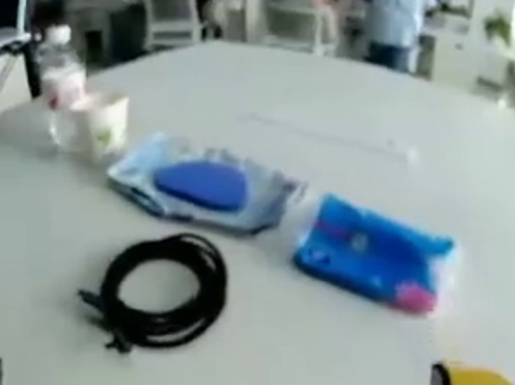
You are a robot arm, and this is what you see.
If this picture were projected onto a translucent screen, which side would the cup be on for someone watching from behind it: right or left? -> Right.
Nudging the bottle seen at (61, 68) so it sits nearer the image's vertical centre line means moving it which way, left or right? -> Right.
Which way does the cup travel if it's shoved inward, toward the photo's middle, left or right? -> Right.
